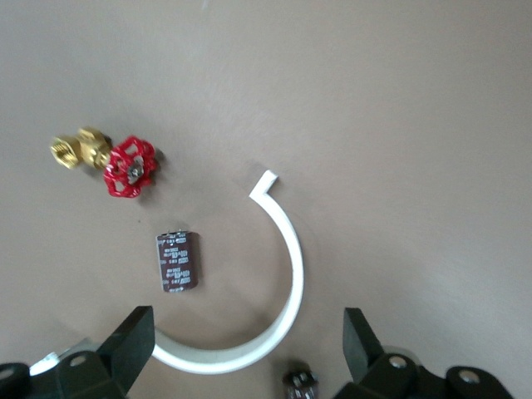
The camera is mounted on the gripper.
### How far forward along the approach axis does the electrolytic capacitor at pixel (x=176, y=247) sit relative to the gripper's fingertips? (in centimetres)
9.9 cm

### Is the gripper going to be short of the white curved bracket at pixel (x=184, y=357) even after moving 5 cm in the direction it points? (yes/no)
Yes

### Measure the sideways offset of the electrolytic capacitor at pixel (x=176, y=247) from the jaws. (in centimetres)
Left 6.4 cm

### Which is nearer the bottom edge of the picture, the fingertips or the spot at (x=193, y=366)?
The spot at (x=193, y=366)

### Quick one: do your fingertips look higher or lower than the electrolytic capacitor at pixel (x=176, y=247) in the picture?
Lower

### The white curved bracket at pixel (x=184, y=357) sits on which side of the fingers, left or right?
Left

